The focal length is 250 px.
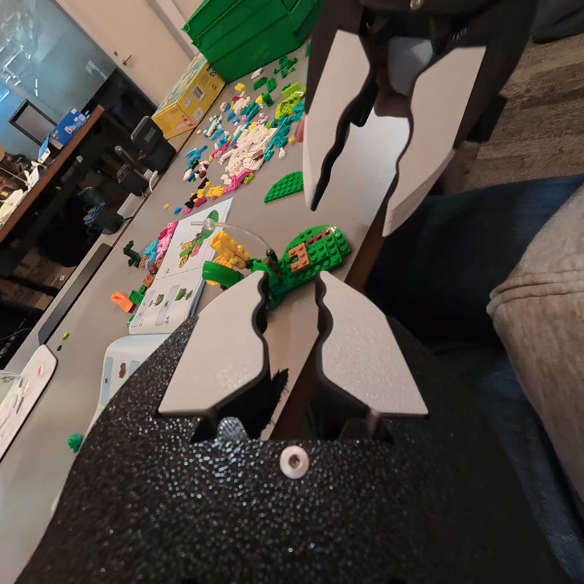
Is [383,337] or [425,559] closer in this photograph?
[425,559]

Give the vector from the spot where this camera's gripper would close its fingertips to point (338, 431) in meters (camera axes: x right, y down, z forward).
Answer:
(0.031, 0.105, 0.024)

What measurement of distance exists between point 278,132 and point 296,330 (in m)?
0.294

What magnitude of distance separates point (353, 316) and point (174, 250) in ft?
1.150

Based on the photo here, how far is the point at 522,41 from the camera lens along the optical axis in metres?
0.106

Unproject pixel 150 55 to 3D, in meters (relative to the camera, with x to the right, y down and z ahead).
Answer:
(-1.873, -3.136, 3.249)

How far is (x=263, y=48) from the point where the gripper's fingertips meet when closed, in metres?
0.600

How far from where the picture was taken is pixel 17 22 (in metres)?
2.456

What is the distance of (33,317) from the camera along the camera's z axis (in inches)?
55.41

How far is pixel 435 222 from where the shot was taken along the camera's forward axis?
12.50 inches

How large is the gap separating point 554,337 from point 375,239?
0.406 ft

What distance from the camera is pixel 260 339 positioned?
0.084 metres

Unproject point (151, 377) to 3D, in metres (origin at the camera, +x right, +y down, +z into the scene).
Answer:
(-0.040, 0.025, 0.070)

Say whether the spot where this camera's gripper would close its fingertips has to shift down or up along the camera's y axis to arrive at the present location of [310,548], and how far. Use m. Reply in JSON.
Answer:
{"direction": "down", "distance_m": 0.051}

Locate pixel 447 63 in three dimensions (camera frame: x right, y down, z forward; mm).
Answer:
(75, -110, 118)

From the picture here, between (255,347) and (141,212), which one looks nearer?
(255,347)

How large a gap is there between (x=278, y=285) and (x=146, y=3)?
5.002 meters

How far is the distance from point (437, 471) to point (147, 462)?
0.061m

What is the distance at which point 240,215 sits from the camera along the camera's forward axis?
1.027 feet

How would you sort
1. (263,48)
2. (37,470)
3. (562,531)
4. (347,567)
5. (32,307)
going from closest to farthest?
(347,567), (562,531), (37,470), (263,48), (32,307)

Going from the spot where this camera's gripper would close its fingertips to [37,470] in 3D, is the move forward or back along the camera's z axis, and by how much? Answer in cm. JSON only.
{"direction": "forward", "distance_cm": 16.2}

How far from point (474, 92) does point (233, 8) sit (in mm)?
574

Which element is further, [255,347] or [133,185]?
[133,185]

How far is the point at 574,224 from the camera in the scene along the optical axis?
0.495 feet

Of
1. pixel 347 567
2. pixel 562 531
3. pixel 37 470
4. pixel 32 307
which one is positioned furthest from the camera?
pixel 32 307

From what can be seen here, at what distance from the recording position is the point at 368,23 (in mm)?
135

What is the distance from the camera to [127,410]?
0.204ft
